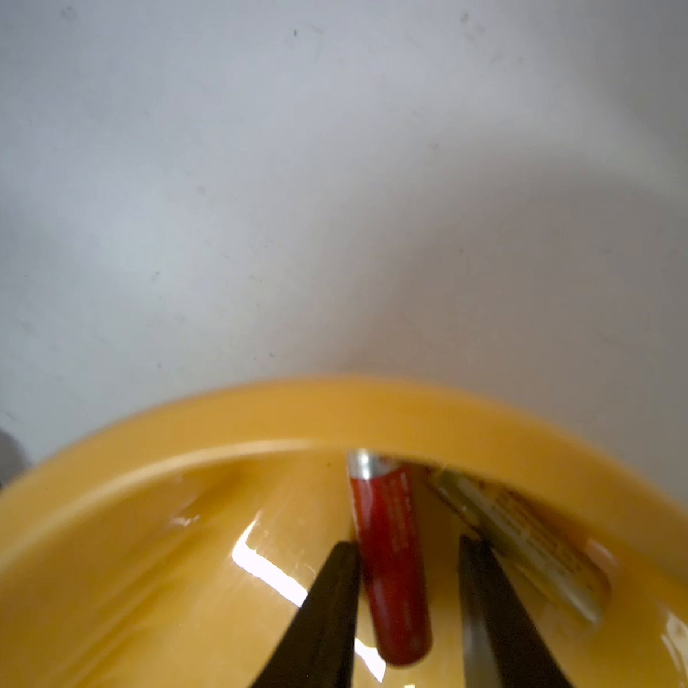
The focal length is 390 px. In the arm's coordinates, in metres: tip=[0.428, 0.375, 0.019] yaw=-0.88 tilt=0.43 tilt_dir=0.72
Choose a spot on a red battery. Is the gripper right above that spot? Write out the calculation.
Red battery: at (390, 566)
Spot straight below the gripper: (404, 562)
Gap right in the image: about -0.003 m
Gap up in the image: about 0.005 m
Image right, in the arm's axes = (cos(yaw), sin(yaw)) = (cos(-0.88), sin(-0.88)) = (0.637, -0.771)
Image up, in the arm's axes = (-sin(yaw), cos(yaw)) = (0.771, 0.637)
Move = gap right * image right + gap up * image up = -0.003 * (0.637, -0.771) + 0.005 * (0.771, 0.637) = (0.002, 0.005) m
Target = tip + move = (0.428, 0.375) + (0.002, 0.005) = (0.430, 0.380) m
Distance to move = sqrt(0.002^2 + 0.005^2) = 0.005 m
Lined up (within 0.02 m)? 0.005 < 0.02, so yes
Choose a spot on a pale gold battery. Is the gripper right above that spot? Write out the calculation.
Pale gold battery: at (527, 536)
Spot straight below the gripper: (404, 562)
Gap right in the image: about 0.027 m
Gap up in the image: about 0.011 m
Image right, in the arm's axes = (cos(yaw), sin(yaw)) = (cos(-0.88), sin(-0.88)) = (0.637, -0.771)
Image up, in the arm's axes = (-sin(yaw), cos(yaw)) = (0.771, 0.637)
Move = gap right * image right + gap up * image up = 0.027 * (0.637, -0.771) + 0.011 * (0.771, 0.637) = (0.026, -0.014) m
Target = tip + move = (0.428, 0.375) + (0.026, -0.014) = (0.454, 0.361) m
Distance to move = sqrt(0.026^2 + (-0.014)^2) = 0.030 m
Lined up (within 0.02 m)? 0.030 >= 0.02, so no
